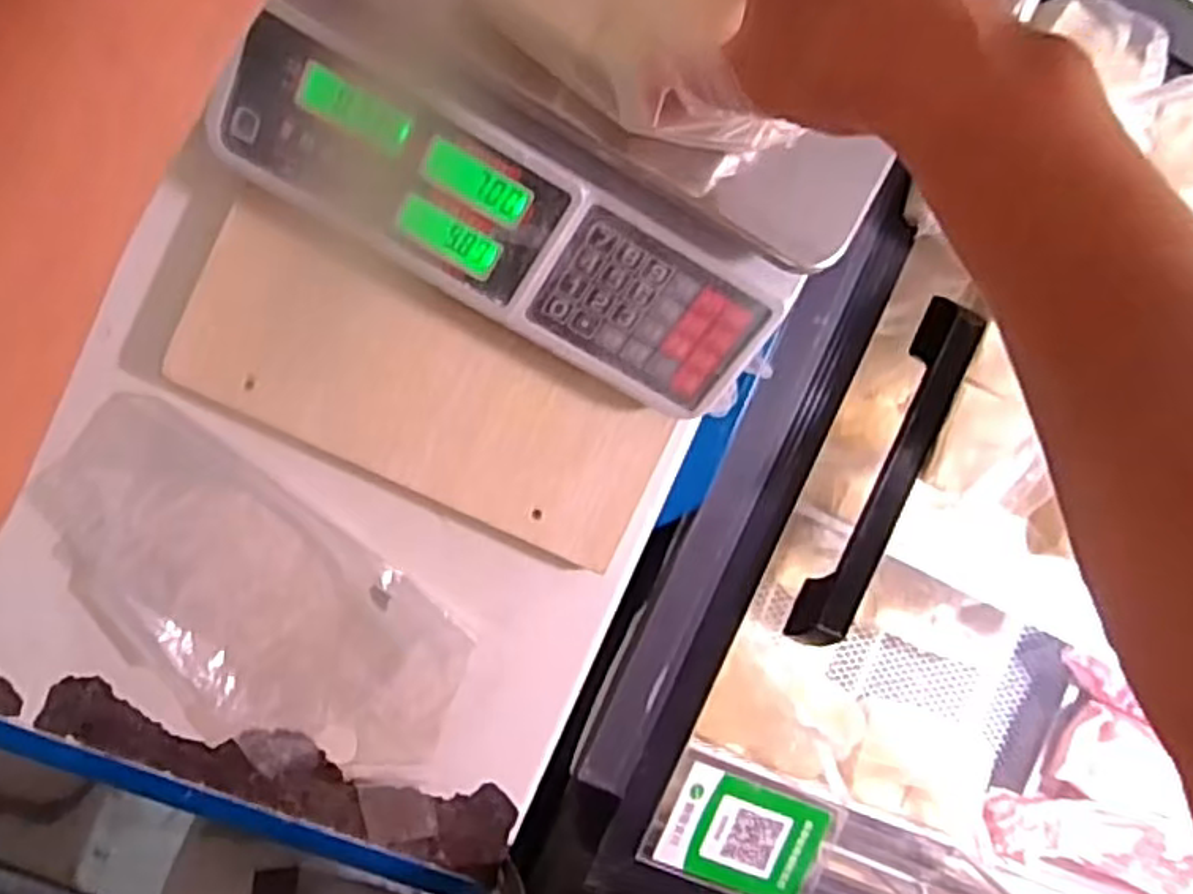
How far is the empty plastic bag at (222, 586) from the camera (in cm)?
56.0
